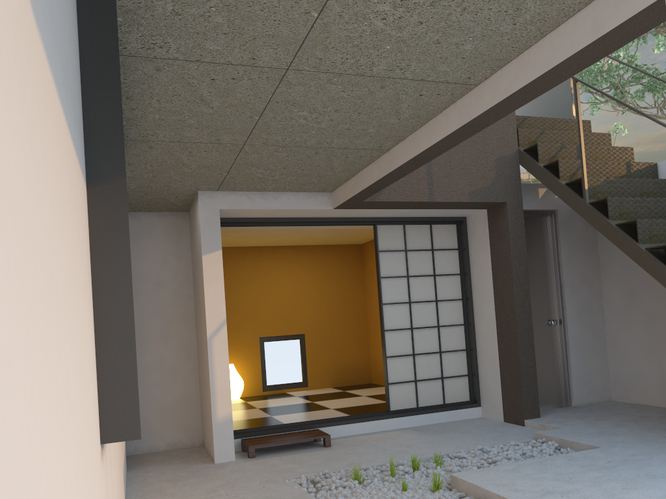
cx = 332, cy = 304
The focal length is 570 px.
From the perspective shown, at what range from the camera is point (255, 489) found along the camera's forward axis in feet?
12.3

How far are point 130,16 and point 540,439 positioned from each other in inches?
158

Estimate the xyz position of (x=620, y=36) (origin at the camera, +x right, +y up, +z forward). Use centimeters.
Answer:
(108, 100, 215)

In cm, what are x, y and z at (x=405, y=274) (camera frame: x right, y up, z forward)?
(72, 29, 572)

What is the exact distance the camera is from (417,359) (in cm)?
571

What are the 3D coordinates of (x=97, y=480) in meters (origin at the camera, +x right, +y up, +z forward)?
(-0.57, -0.43, 1.40)

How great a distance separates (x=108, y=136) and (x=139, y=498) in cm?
279

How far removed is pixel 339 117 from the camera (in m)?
3.20

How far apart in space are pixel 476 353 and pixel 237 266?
3596mm

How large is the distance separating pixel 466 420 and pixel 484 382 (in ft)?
1.39

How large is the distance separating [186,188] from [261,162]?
2.79 feet

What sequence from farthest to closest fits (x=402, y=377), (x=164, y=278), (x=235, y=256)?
(x=235, y=256)
(x=402, y=377)
(x=164, y=278)

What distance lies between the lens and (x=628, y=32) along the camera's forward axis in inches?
83.5

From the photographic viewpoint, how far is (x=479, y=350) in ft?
18.9

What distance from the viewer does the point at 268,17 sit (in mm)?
2118

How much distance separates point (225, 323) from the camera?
4.64 meters

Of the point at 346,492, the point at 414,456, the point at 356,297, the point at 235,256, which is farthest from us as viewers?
the point at 356,297

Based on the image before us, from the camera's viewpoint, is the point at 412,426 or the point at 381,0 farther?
the point at 412,426

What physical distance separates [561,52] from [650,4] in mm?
421

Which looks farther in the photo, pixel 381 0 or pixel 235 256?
pixel 235 256

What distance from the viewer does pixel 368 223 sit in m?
5.59

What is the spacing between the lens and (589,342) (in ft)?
19.2
